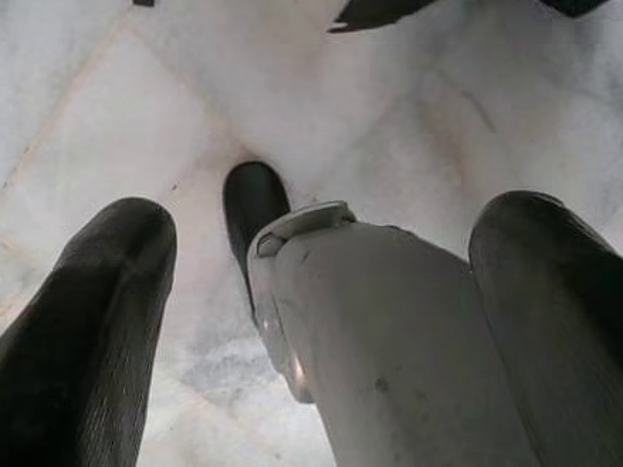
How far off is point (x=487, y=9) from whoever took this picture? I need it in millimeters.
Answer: The depth is 636 millimeters.
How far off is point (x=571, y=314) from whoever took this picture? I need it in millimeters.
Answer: The depth is 74 millimeters.
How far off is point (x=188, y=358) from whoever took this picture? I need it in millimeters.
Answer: The depth is 657 millimeters.
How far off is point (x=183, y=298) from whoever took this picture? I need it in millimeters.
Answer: The depth is 643 millimeters.
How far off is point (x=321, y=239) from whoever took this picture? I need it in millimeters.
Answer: The depth is 291 millimeters.
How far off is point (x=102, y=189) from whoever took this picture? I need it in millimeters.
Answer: The depth is 610 millimeters.
